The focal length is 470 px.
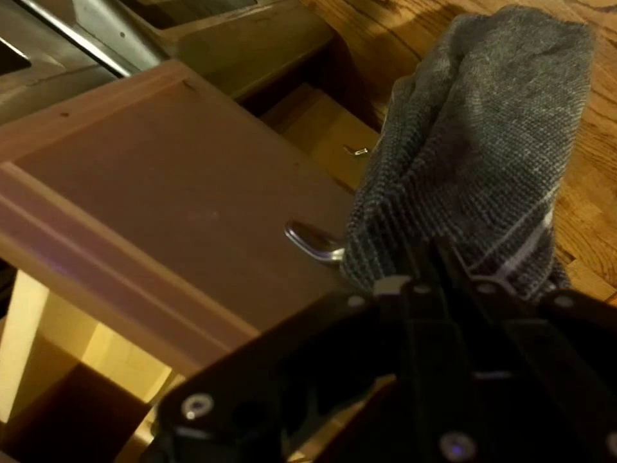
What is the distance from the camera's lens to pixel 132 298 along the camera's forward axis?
0.148 meters

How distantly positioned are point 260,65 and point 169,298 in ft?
1.952

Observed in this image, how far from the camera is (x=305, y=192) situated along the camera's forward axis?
0.225 m

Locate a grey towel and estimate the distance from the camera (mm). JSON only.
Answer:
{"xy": [487, 122], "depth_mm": 261}

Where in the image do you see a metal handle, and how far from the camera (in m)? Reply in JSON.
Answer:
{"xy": [313, 244], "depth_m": 0.195}

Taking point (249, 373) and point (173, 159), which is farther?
point (173, 159)

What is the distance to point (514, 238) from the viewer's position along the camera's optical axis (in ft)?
0.631

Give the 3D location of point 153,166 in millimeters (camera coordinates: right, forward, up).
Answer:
(-59, 185, 25)

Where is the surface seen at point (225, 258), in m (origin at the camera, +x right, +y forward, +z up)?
(-0.030, 0.171, -0.010)

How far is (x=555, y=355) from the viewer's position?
8.9cm

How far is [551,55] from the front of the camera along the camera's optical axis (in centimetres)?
35.1

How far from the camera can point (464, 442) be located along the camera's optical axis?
7.0 centimetres

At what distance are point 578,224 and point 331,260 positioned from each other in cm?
96.4

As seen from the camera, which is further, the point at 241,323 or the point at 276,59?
the point at 276,59

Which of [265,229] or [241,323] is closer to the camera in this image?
[241,323]

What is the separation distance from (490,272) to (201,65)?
1.603ft

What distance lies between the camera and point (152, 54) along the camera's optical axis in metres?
0.481

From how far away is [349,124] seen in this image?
0.876 m

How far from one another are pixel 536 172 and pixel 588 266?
94.2 cm
